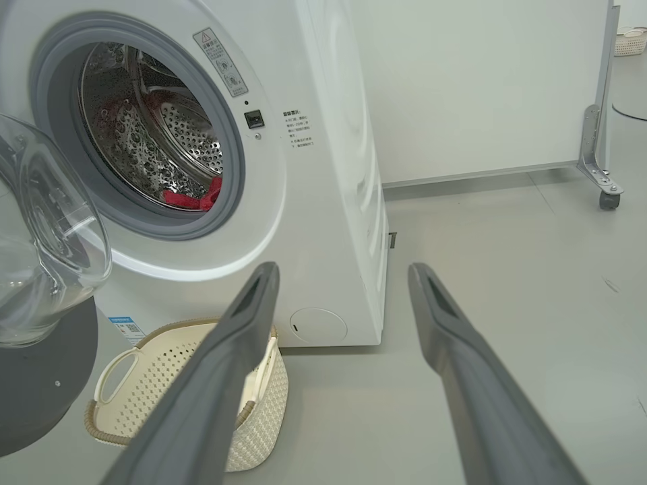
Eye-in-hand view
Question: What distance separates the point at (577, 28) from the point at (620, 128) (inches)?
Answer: 26

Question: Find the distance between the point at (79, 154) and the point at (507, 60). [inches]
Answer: 36

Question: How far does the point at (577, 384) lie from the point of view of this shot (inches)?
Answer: 19

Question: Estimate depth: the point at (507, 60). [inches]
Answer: 30

